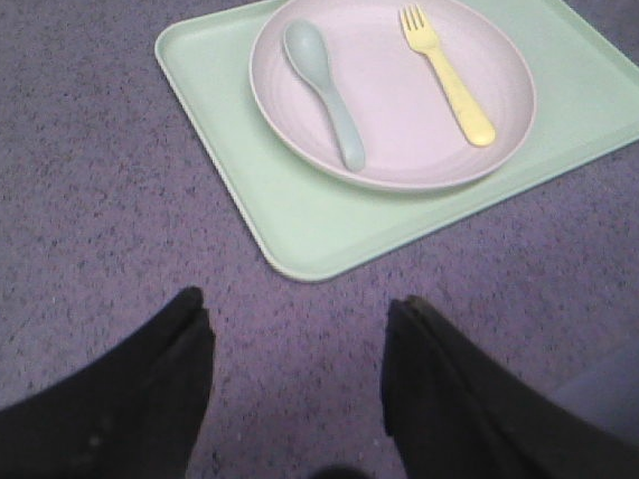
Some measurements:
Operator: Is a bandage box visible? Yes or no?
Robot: no
Operator: Range to the small yellow plastic fork? Answer in a sentence. If something is missing from the image, reply "NOT_FOUND".
Robot: From the viewpoint of this photo, the small yellow plastic fork is 0.453 meters away.
Operator: Where in the image do you see a flat rectangular light-green tray, and how far from the camera (in metres)? If something is missing from the image, reply "NOT_FOUND".
Robot: (321,223), 0.380 meters
Operator: Point to a pale grey-green spoon, then give the depth in metres. If something is missing from the image, reply "NOT_FOUND".
Robot: (323,87), 0.420 meters
Operator: Find the large round pinkish-cream plate. Give the pixel, then the depth in metres. If something is missing from the image, reply "NOT_FOUND".
Robot: (391,85), 0.448 meters
